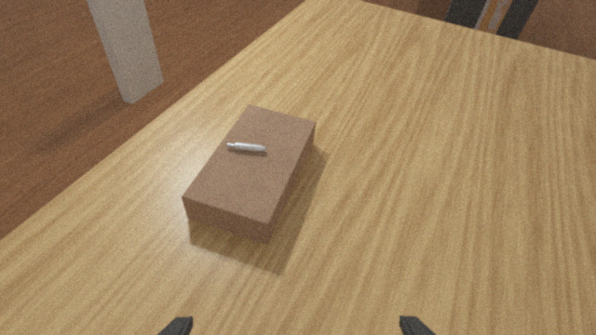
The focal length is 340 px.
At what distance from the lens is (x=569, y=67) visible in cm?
73.4

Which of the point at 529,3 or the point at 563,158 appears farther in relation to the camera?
the point at 529,3

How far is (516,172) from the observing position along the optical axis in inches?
19.76

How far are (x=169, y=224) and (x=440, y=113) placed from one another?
0.465 metres

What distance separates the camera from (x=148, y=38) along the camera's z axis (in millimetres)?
1629

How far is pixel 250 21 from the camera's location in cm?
239.6

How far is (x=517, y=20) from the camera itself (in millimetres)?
2067

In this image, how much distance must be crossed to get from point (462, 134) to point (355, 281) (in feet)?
1.070

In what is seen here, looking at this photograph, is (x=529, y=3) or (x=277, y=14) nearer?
(x=529, y=3)

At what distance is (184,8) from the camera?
2464 millimetres

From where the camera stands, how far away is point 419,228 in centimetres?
42.2

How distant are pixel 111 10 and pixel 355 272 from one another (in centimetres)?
151.6

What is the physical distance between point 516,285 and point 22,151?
1.756 meters

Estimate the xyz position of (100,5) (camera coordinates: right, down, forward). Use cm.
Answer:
(-77.8, -63.9, 134.7)

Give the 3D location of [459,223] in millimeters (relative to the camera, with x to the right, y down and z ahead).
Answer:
(203, 71, 432)

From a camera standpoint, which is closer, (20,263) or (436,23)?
(20,263)

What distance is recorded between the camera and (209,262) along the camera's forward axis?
0.372 meters
